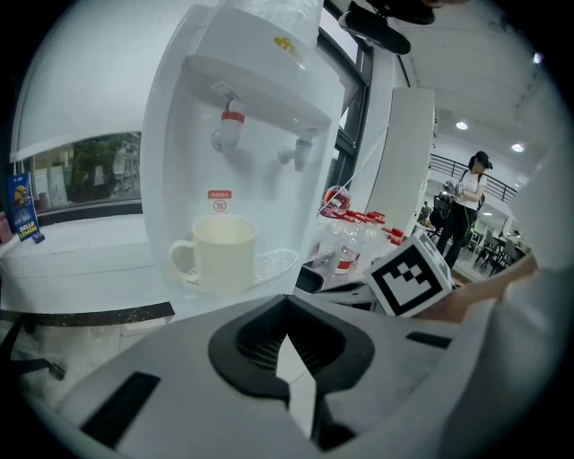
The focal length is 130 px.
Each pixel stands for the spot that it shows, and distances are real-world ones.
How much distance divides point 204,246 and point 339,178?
1.470 metres

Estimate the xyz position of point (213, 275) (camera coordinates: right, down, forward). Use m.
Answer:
(-0.089, 0.057, 0.147)

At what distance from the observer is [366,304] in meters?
0.130

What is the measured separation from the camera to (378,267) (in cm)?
11.8

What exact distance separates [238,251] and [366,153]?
61.19 inches

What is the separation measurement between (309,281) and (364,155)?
4.337ft

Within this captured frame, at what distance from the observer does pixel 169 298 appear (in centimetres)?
16.1

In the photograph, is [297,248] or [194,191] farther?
[297,248]

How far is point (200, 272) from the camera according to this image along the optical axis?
0.490 feet

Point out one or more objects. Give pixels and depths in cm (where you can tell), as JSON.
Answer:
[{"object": "water dispenser", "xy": [247, 125]}, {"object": "cream mug", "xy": [221, 256], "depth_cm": 13.8}, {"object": "bystander", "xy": [467, 207]}]

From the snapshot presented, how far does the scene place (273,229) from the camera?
0.902ft

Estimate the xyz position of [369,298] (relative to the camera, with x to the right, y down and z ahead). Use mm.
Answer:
(94, 79, 130)

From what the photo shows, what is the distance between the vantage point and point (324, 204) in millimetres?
1088

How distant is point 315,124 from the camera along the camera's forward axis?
8.25 inches

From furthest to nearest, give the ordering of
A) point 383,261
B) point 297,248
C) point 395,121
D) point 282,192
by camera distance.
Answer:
point 395,121, point 297,248, point 282,192, point 383,261

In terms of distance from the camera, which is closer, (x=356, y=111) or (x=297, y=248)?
(x=297, y=248)

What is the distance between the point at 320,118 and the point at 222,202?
0.224 meters

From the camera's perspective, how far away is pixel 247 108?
151mm
